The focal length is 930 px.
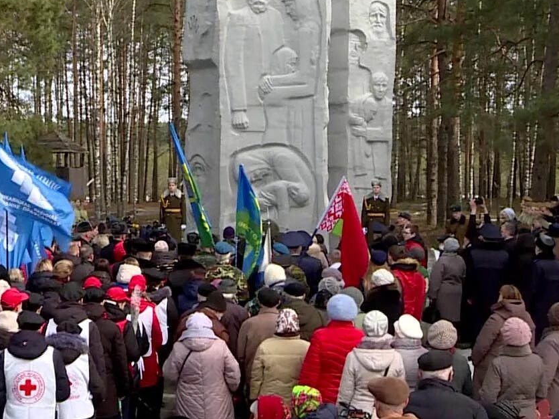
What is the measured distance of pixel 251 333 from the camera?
284 inches

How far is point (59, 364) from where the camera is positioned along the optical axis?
6.02 metres

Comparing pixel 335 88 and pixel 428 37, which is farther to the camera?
pixel 428 37

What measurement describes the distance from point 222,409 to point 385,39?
590 inches

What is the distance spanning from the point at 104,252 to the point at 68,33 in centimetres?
2714

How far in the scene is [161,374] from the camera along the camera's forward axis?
833cm

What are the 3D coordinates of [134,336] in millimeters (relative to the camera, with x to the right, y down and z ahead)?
(-1148, 1003, 7238)

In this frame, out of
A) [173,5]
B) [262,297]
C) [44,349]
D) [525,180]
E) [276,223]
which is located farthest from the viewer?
[525,180]

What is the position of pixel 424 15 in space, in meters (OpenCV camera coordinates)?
(4.98, -6.70, 32.86)

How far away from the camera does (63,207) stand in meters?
9.23

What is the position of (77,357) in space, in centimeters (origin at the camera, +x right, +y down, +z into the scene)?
(-137, 100, 616)

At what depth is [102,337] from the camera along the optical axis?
6.82 metres

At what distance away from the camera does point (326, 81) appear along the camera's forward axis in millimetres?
18288

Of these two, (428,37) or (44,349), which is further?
(428,37)

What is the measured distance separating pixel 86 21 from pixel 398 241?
2606cm

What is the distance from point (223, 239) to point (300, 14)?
6087mm

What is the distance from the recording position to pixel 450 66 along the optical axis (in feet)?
97.2

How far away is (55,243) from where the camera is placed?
34.4 feet

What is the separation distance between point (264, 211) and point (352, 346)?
12029 mm

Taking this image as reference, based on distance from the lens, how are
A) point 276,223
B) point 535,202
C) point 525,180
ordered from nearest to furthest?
point 276,223 < point 535,202 < point 525,180

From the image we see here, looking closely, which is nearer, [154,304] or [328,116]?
[154,304]

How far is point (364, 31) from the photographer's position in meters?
20.2

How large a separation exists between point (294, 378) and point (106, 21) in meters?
23.9
